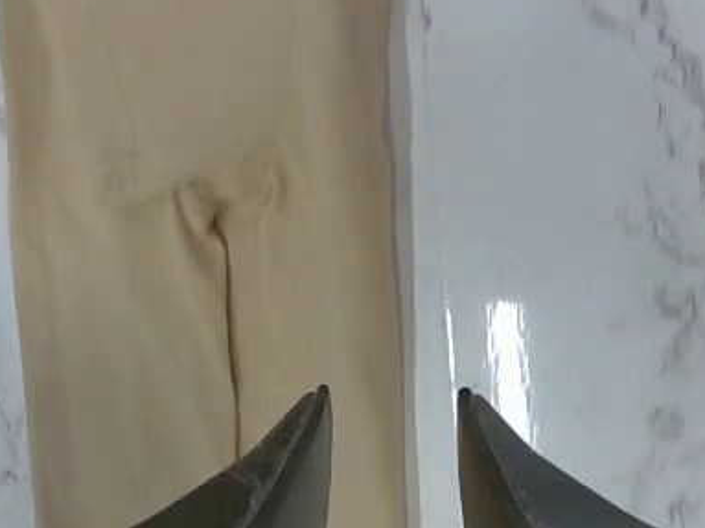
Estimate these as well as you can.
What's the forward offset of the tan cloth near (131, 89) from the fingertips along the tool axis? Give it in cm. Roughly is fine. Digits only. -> 22
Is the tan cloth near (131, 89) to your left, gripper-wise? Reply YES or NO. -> YES.
